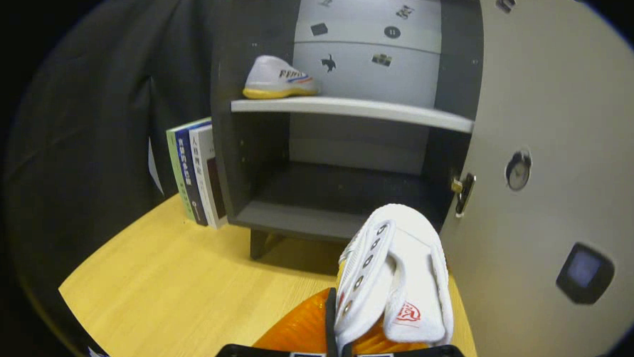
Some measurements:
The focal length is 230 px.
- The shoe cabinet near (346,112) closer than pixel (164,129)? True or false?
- true
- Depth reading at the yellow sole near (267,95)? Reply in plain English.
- That's 29.6 cm.
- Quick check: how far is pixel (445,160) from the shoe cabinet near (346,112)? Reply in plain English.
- Around 20.7 cm, point to point.
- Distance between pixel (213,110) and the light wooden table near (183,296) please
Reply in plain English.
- approx 34.7 cm
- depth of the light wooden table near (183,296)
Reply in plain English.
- The camera is 30.9 cm from the light wooden table near (183,296).
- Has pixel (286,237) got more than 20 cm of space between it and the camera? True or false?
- true
